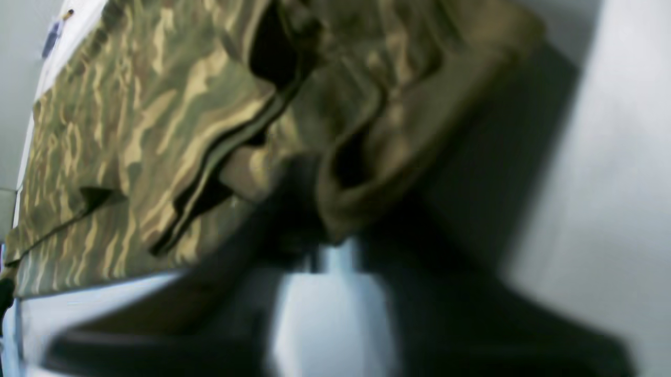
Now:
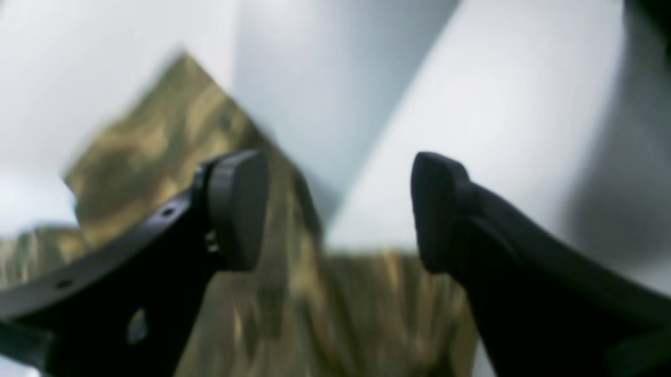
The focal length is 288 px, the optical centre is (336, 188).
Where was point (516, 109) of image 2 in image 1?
out of view
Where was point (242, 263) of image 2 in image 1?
on the gripper
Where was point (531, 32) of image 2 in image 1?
out of view
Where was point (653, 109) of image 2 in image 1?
out of view
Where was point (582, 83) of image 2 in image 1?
out of view
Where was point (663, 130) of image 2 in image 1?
out of view
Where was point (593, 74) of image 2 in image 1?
out of view
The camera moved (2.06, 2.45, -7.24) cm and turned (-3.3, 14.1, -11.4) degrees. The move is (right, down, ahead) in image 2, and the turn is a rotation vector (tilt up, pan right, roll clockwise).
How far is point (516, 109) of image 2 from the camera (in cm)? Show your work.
Match in image 1: out of view, so can't triangulate
Depth by eye: about 16.6 cm
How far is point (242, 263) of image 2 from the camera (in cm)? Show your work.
Match in image 1: it moves with the camera, so can't triangulate
Depth by eye: about 9.0 cm
